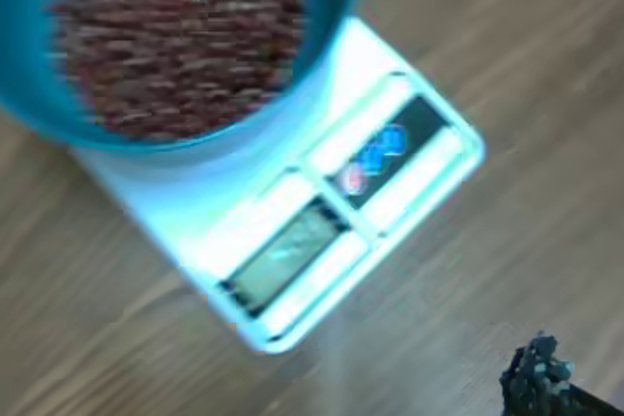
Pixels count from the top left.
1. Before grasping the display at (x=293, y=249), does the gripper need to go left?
nope
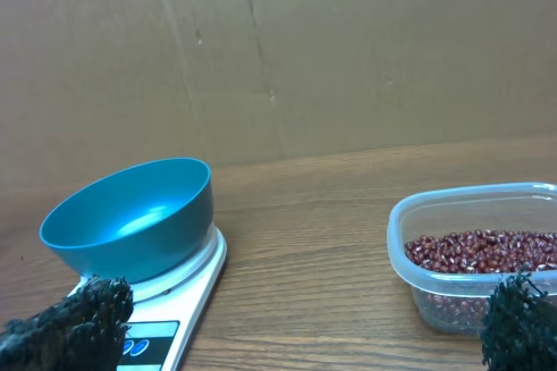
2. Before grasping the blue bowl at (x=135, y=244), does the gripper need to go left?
yep
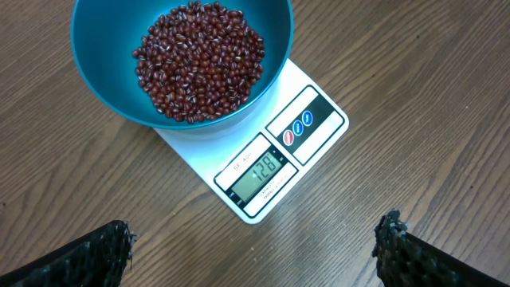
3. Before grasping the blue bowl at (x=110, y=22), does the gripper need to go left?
yep
